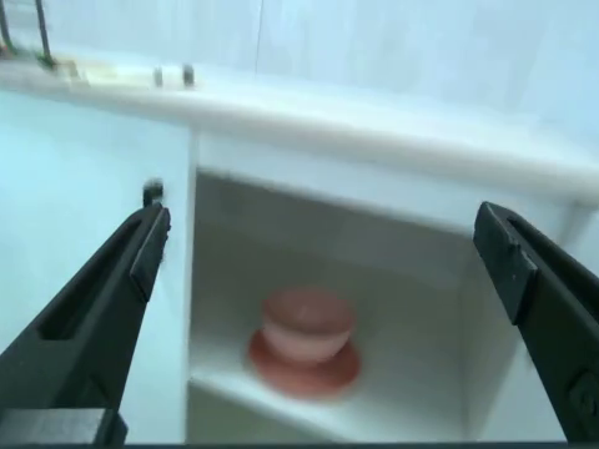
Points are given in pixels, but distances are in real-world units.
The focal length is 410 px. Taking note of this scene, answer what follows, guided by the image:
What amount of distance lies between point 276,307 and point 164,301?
0.192 metres

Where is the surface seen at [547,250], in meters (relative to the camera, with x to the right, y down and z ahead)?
(0.060, 0.006, 0.099)

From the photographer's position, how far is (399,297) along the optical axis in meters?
0.802

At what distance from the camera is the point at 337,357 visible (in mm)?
590

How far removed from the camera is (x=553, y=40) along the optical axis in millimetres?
782

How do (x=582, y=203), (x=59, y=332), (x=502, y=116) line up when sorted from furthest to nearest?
(x=502, y=116)
(x=582, y=203)
(x=59, y=332)

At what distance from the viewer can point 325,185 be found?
38.7 centimetres

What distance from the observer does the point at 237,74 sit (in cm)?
104.0

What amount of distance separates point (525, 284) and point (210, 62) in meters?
1.093

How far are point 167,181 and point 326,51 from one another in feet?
2.127

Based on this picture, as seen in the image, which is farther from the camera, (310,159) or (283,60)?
(283,60)

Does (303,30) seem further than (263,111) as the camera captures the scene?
Yes

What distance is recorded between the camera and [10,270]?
1.990 feet

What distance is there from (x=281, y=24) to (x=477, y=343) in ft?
2.633

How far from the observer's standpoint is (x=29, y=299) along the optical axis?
2.000ft

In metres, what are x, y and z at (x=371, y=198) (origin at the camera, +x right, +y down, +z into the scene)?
(0.067, -0.023, 0.382)

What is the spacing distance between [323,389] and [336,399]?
0.026 metres

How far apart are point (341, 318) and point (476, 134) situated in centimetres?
32.0

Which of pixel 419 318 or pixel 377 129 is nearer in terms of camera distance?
pixel 377 129

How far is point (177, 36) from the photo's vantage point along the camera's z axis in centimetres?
107.4

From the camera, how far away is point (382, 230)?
911 mm

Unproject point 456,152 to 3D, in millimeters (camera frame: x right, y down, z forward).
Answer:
(133, -60, 347)

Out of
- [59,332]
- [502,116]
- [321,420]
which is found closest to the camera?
[59,332]
